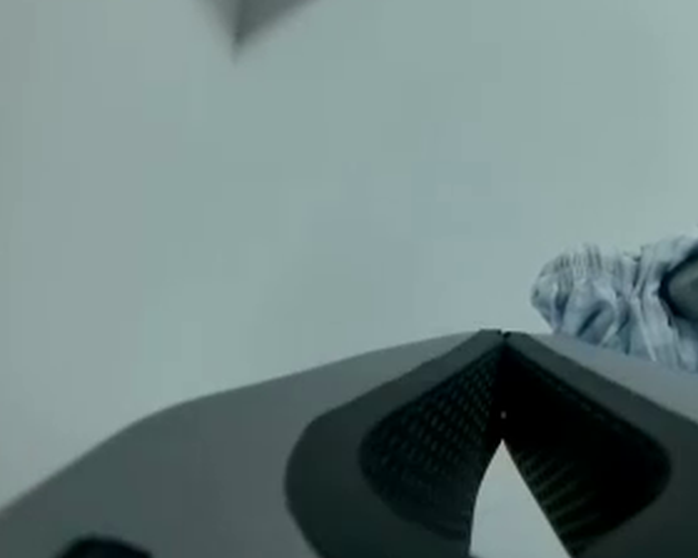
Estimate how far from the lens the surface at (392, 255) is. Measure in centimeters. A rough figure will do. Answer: Its depth is about 51 centimeters.
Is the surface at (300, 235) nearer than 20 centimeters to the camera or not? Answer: no
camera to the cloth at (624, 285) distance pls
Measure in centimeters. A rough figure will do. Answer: 14 centimeters or so.
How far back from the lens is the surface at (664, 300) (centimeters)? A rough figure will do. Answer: The surface at (664, 300) sits about 13 centimeters away.
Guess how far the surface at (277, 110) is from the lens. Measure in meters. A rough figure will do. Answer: 0.55 meters or so.
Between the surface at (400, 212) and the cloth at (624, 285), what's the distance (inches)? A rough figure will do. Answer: That's roughly 15 inches.
